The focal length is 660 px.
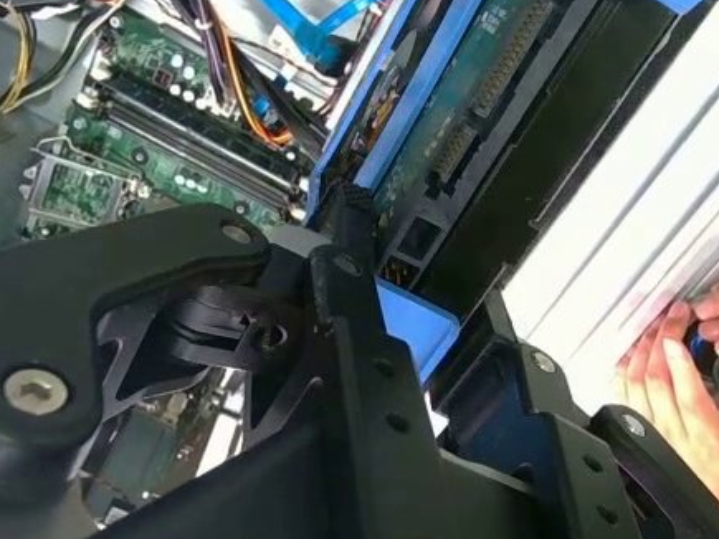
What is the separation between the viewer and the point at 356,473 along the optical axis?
0.069 meters

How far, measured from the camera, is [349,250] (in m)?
0.128

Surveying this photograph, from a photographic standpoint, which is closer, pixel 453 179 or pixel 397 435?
pixel 397 435

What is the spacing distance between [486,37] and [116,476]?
394 millimetres

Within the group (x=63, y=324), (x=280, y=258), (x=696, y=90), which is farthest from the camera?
(x=696, y=90)

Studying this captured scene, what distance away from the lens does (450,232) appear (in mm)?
128

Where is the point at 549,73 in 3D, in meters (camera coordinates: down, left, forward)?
(-0.034, -0.033, 0.114)

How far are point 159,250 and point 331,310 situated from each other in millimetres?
28

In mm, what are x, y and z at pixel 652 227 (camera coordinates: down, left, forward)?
(-30, -208, 464)

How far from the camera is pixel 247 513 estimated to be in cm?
6.7

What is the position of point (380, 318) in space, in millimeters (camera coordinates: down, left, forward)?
(8, -4, 106)

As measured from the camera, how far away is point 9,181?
16.10 inches

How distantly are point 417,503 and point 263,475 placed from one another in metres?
0.017

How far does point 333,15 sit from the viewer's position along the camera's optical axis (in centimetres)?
35.0

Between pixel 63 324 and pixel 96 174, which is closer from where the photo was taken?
pixel 63 324

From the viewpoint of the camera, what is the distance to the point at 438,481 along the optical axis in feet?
0.242

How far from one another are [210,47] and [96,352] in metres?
0.314

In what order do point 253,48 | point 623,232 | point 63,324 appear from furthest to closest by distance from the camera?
point 623,232, point 253,48, point 63,324

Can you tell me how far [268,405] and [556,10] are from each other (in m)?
0.083

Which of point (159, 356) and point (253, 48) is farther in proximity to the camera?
point (253, 48)

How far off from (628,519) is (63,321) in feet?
0.242

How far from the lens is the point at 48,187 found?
1.450 feet

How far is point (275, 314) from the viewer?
0.114 m
